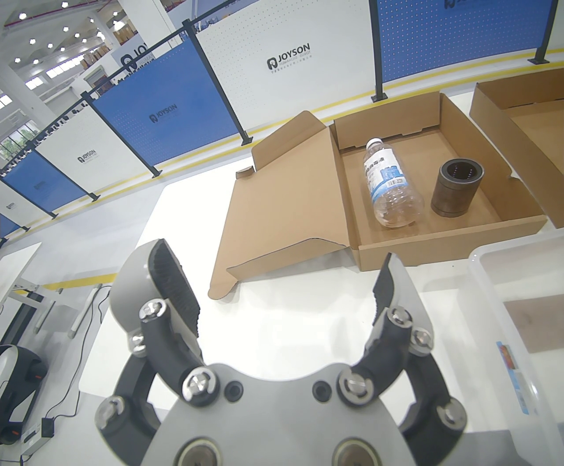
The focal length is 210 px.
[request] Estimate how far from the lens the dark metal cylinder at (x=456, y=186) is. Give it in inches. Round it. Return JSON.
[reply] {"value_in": 10}
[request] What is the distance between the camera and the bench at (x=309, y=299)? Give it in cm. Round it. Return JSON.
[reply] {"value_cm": 32}
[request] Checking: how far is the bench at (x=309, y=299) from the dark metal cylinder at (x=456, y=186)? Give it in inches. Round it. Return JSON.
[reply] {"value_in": 10}
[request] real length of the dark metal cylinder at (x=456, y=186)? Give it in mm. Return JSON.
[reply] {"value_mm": 83}
